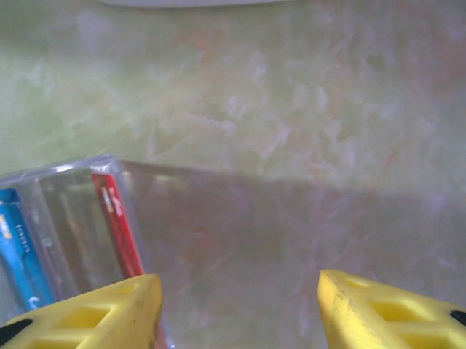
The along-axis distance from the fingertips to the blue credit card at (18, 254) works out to 2.4 cm.
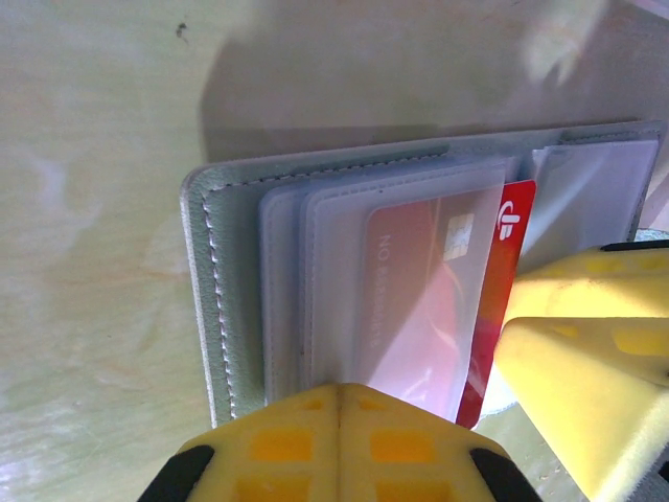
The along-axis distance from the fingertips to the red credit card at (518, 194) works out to 2.8 cm.
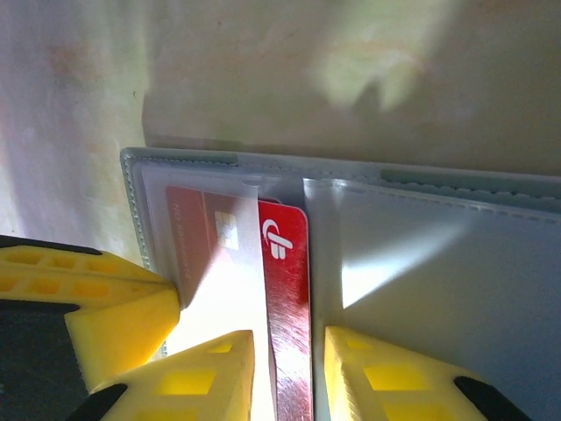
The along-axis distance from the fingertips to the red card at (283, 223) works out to 0.7 cm.
